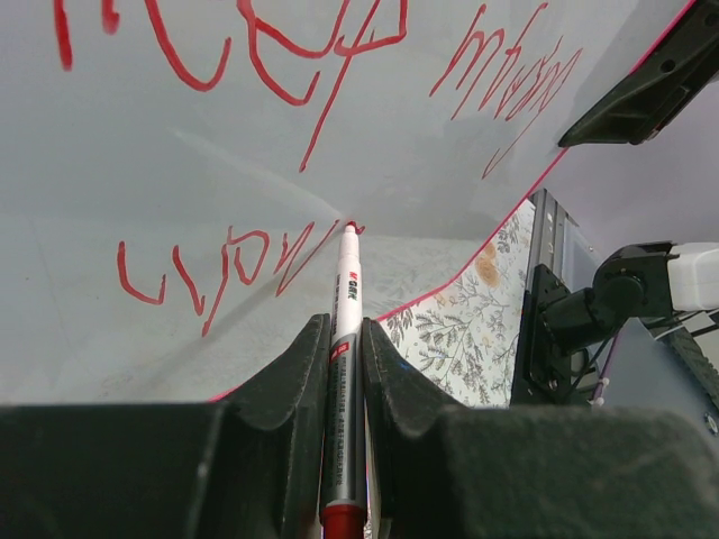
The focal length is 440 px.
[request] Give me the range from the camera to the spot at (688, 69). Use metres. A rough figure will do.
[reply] 0.31 metres.
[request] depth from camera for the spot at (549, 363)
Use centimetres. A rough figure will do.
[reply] 49 centimetres.
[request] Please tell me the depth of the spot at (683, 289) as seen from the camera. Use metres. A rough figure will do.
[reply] 0.41 metres.
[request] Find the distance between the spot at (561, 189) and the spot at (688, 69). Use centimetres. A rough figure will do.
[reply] 44 centimetres.
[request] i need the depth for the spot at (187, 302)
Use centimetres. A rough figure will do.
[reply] 16 centimetres.
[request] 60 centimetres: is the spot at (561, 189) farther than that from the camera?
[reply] Yes.
